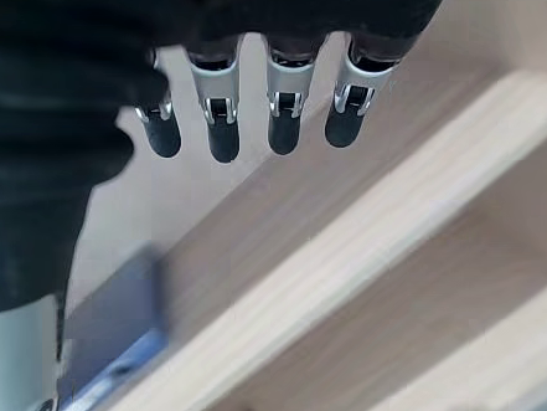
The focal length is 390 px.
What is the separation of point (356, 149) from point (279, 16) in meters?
0.441

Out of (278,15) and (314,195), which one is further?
(314,195)

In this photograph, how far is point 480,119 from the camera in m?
0.418

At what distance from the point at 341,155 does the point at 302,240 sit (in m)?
0.124

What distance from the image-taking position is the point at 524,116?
391 mm

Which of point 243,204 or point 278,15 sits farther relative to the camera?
point 243,204

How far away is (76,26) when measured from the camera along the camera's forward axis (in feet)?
0.169

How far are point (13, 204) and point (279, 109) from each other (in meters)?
0.099

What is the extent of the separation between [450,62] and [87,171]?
0.510 m

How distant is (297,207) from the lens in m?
0.494

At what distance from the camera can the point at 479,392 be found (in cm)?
60.8

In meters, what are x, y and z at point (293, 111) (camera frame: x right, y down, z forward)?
(0.006, -0.032, 0.142)

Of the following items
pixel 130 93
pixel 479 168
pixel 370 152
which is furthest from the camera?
pixel 370 152

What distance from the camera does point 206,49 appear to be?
0.133 m

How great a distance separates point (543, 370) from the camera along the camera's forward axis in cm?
59.0

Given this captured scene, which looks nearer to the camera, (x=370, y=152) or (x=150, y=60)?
(x=150, y=60)

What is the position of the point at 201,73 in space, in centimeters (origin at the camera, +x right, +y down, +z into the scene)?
(-2.9, -5.1, 15.7)

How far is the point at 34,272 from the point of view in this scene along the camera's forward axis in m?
0.065

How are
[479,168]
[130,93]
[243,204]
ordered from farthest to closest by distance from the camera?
[243,204], [479,168], [130,93]

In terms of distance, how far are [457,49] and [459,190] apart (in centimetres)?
18.3

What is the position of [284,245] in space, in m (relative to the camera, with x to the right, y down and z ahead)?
(0.012, 0.047, 0.462)

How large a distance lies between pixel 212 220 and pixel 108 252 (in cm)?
19.8

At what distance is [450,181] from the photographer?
389 millimetres
